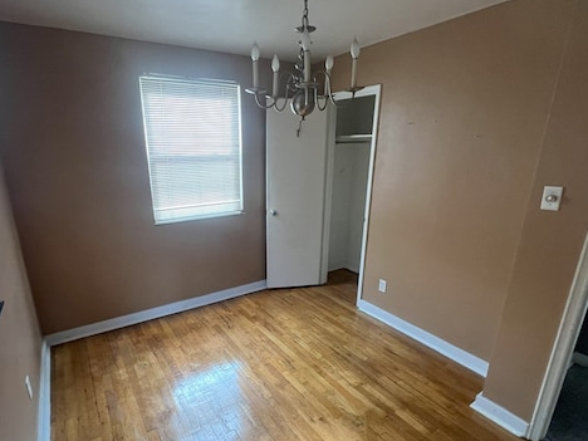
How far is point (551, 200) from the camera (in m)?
1.531
